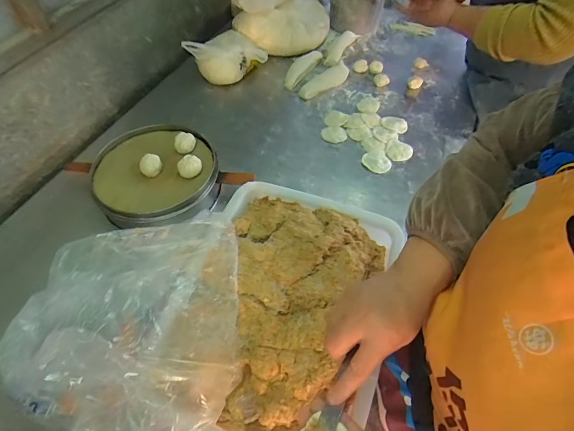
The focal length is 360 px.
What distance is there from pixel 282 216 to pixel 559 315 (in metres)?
0.405

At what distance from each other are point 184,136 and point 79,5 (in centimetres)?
37.7

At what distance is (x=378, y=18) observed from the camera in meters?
1.054

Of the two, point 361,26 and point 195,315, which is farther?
point 361,26

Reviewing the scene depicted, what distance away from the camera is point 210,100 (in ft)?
2.946

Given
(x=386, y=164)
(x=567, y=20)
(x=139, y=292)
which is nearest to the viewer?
(x=139, y=292)

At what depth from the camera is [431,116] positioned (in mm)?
867

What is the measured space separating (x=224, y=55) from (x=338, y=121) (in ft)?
1.183

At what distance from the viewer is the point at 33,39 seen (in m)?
0.687

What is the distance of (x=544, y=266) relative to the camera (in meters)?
0.215

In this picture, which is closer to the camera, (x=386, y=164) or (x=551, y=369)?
(x=551, y=369)

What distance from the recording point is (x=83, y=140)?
2.817 feet

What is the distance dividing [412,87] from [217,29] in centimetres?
67.2

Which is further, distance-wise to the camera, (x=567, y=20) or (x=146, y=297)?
(x=567, y=20)

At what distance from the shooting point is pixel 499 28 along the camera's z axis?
0.647 meters

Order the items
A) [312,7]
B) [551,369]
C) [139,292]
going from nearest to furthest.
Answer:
[551,369] → [139,292] → [312,7]

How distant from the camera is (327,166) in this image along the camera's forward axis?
78.5cm

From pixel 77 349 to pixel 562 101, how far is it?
467 millimetres

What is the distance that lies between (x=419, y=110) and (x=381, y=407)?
69.3cm

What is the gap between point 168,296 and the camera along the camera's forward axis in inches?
17.86

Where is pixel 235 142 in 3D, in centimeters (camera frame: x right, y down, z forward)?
(-12.0, -16.9, 82.9)

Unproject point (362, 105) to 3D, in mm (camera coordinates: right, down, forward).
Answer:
(192, -280, 907)

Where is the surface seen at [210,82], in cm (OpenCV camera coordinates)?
(-20.9, -36.2, 97.1)
